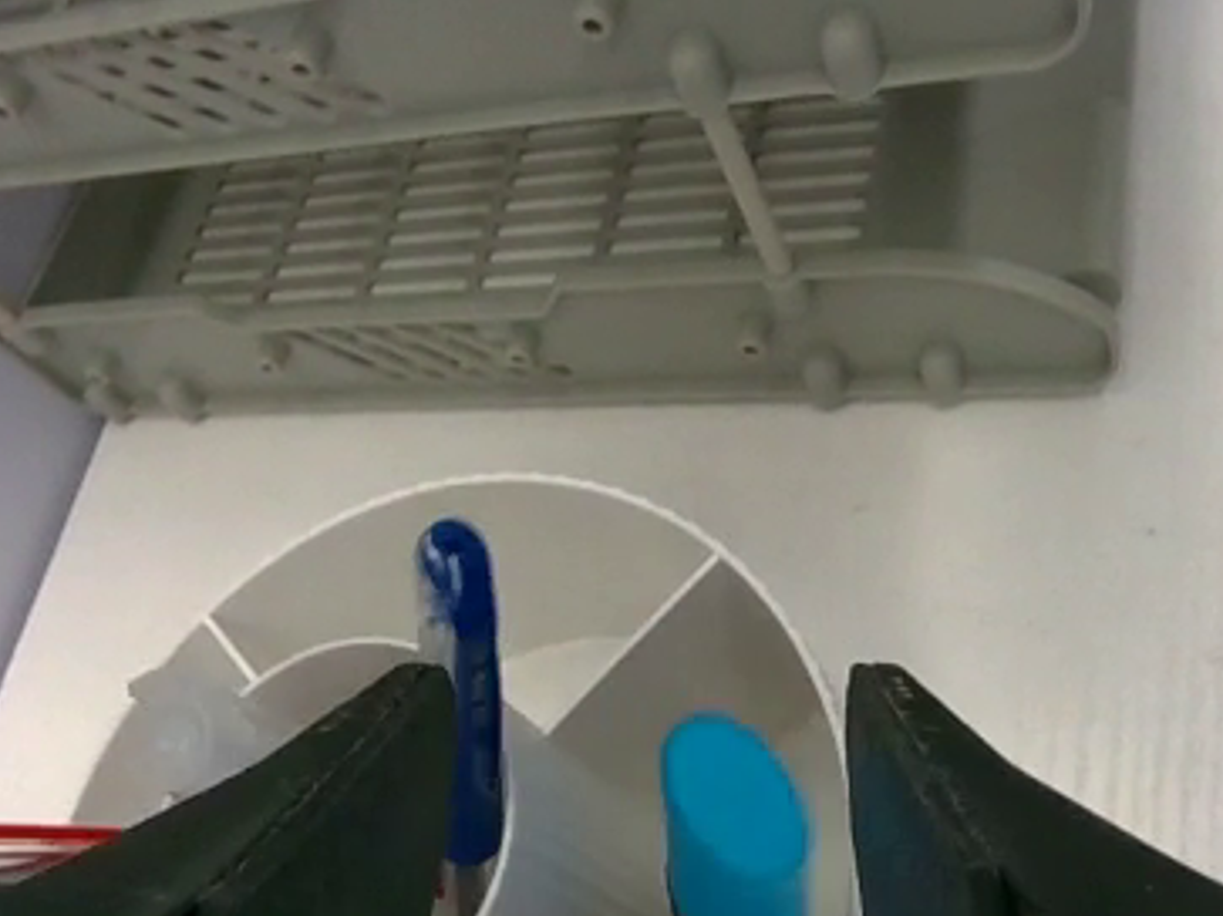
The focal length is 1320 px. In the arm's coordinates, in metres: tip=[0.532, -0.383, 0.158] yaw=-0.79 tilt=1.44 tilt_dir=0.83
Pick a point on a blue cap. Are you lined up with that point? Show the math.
Blue cap: at (732, 857)
Going straight down, the gripper lands at: (699, 757)
Error right in the image ≈ 0.004 m
Error up in the image ≈ -0.013 m
Image right, in the arm's axes = (cos(yaw), sin(yaw)) = (cos(-0.79), sin(-0.79)) = (0.704, -0.710)
Image up, in the arm's axes = (-sin(yaw), cos(yaw)) = (0.710, 0.704)
Move = error right · image right + error up · image up = 0.004 · (0.704, -0.710) + (-0.013) · (0.710, 0.704) = (-0.006, -0.012) m
New position = tip + move = (0.532, -0.383) + (-0.006, -0.012) = (0.526, -0.395) m
Distance to move = √((-0.006)² + (-0.012)²) = 0.013 m
Lined up (within 0.02 m)? 0.013 < 0.02, so yes
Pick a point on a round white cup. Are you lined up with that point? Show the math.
Round white cup: at (621, 510)
Going straight down, the gripper lands at: (699, 757)
Error right in the image ≈ -0.027 m
Error up in the image ≈ 0.064 m
Image right, in the arm's axes = (cos(yaw), sin(yaw)) = (cos(-0.79), sin(-0.79)) = (0.704, -0.710)
Image up, in the arm's axes = (-sin(yaw), cos(yaw)) = (0.710, 0.704)
Move = error right · image right + error up · image up = -0.027 · (0.704, -0.710) + 0.064 · (0.710, 0.704) = (0.026, 0.064) m
New position = tip + move = (0.532, -0.383) + (0.026, 0.064) = (0.558, -0.319) m
Distance to move = √(0.026² + 0.064²) = 0.069 m
Lined up (within 0.02 m)? 0.069 ≥ 0.02, so no
